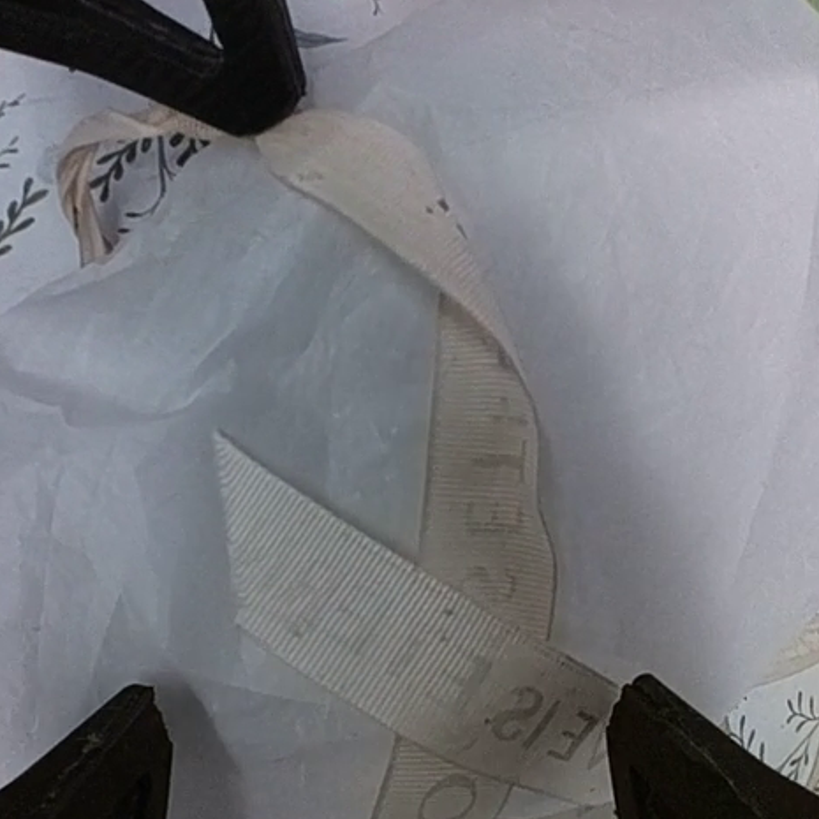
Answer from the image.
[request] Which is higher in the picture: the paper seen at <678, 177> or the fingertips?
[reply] The paper seen at <678, 177>.
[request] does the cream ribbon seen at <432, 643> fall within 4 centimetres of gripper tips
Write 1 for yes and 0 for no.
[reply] 1
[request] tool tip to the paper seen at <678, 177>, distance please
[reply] 11.0 centimetres.
